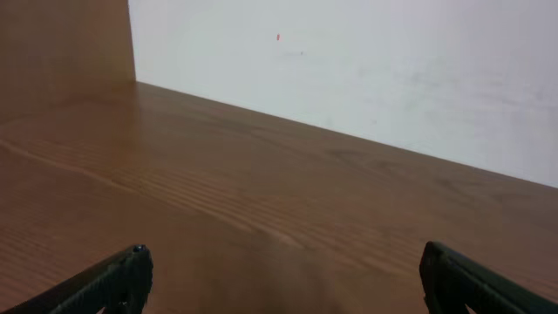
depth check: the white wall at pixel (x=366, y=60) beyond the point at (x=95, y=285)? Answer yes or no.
yes
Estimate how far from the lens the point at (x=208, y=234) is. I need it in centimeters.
approx. 31.7 centimeters
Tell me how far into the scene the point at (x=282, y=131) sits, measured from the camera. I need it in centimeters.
approx. 57.5 centimeters
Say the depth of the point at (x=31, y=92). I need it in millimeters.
approx. 486 millimeters
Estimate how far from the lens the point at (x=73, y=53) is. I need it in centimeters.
approx. 53.4 centimeters
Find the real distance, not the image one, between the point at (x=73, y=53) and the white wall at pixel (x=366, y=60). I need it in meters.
approx. 0.558 meters
